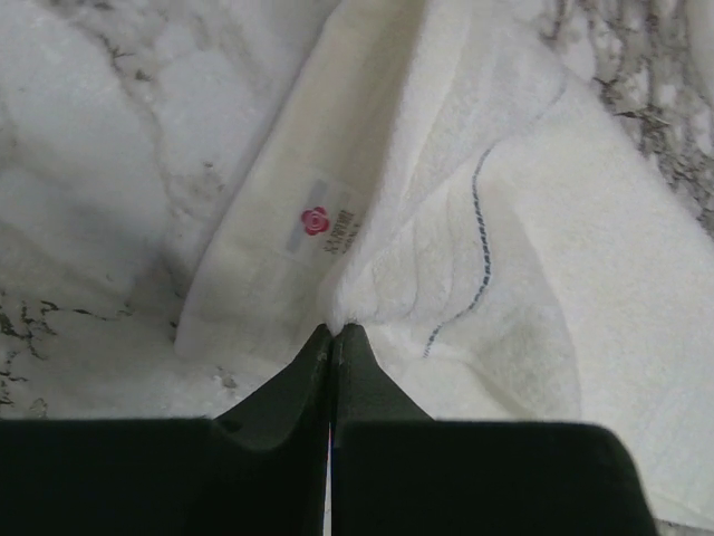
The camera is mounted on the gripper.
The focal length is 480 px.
Prompt: Please tell me the depth of the point at (580, 57) as seen from the camera.
Response: 0.206 m

Prompt: Tell me the distance from the viewpoint to the point at (655, 34).
Response: 0.225 m

Prompt: Quick one: how much further out is the point at (590, 46) than the point at (367, 158)?
Response: 0.039 m

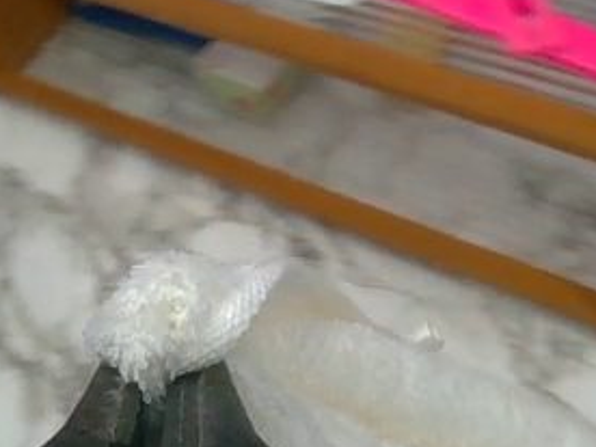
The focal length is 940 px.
Prompt: Please tell me the depth of the point at (525, 290) as seen from the camera.
Response: 0.537 m

Prompt: Tell me the distance from the viewpoint to the point at (517, 342).
Response: 0.540 m

